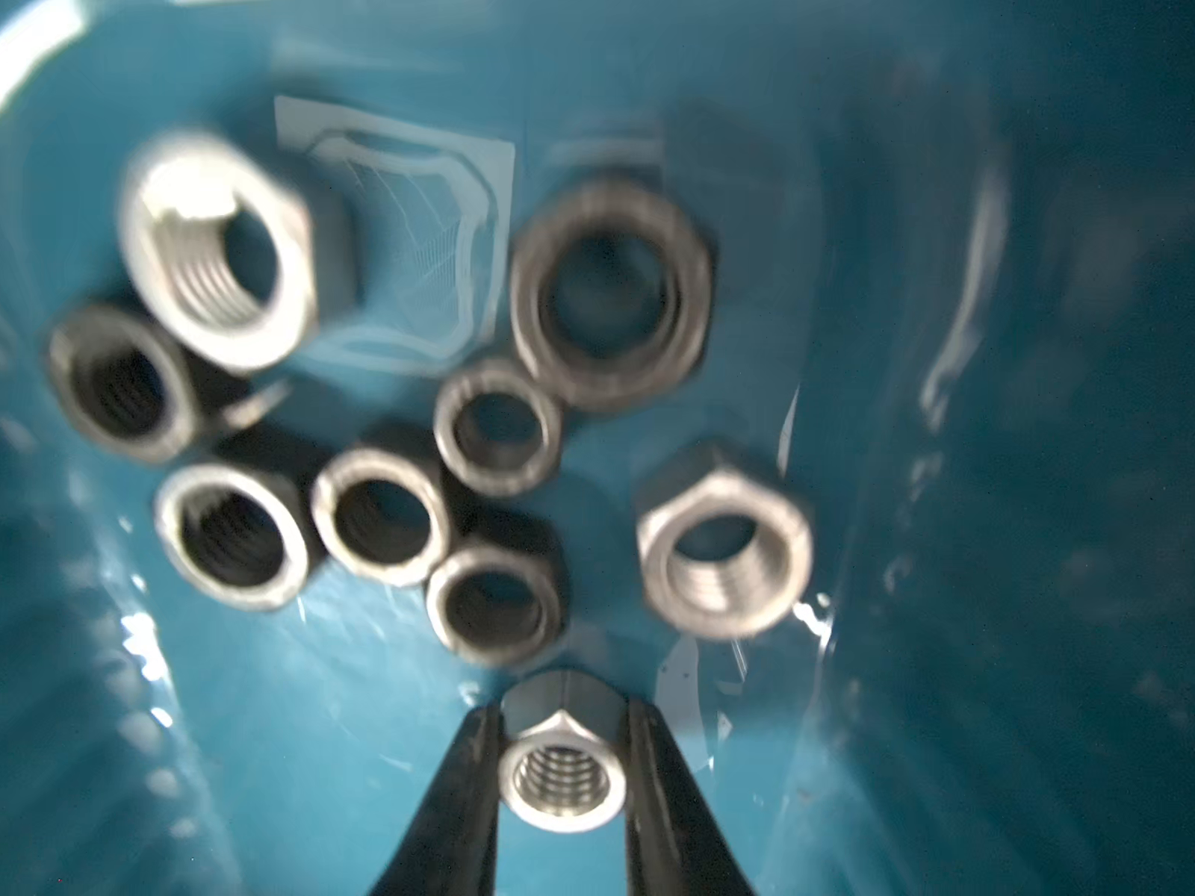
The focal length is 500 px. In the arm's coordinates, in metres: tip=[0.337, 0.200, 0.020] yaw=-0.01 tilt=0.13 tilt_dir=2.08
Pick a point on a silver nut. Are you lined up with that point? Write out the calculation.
Silver nut: pixel (561, 768)
Going straight down, the gripper lands at: (573, 734)
Error right in the picture ≈ -0.002 m
Error up in the picture ≈ -0.003 m
Picture right, in the arm's axes = (cos(yaw), sin(yaw)) = (cos(-0.01), sin(-0.01)) = (1.000, -0.010)
Picture up, in the arm's axes = (-sin(yaw), cos(yaw)) = (0.010, 1.000)
Move = error right × picture right + error up × picture up = -0.002 × (1.000, -0.010) + (-0.003) × (0.010, 1.000) = (-0.002, -0.003) m
Goal = tip + move = (0.337, 0.200) + (-0.002, -0.003) = (0.335, 0.197) m
Distance to move = √((-0.002)² + (-0.003)²) = 0.004 m
Lined up (within 0.02 m)? 0.004 < 0.02, so yes
